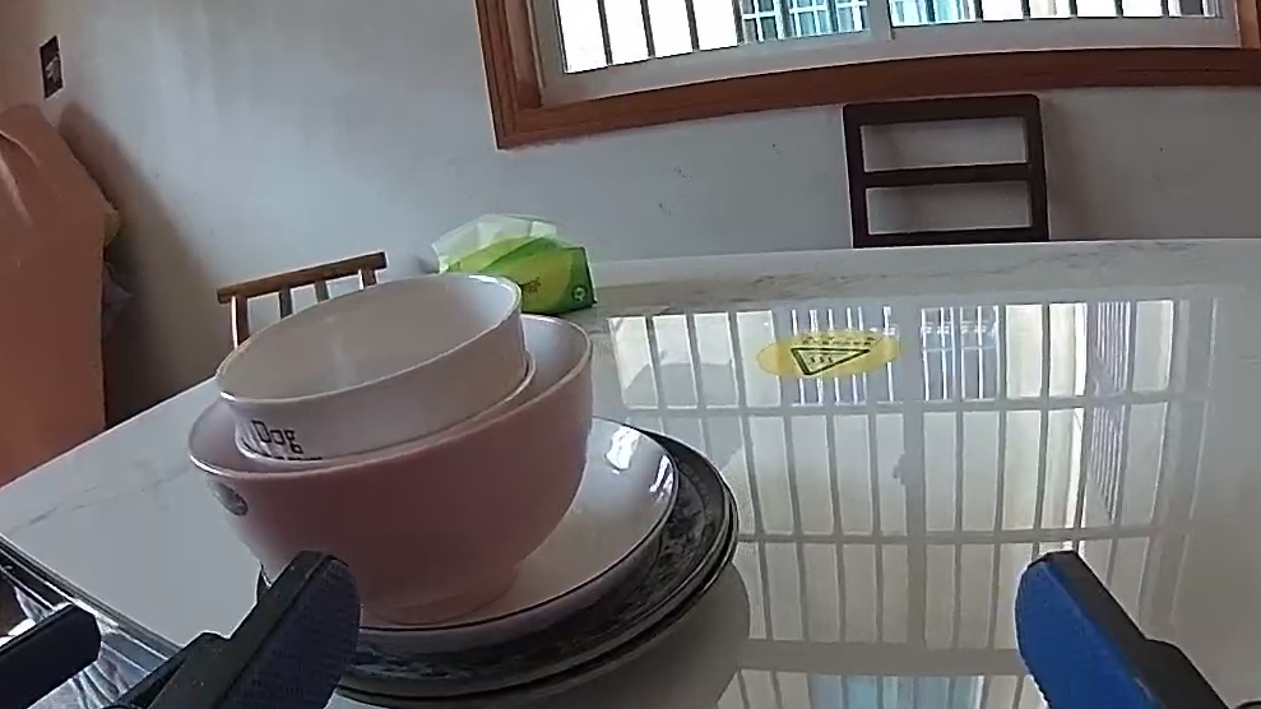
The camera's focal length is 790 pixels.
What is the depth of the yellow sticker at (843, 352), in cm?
54.9
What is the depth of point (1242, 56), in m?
1.05
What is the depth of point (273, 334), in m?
0.27
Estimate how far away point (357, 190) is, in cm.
168.2
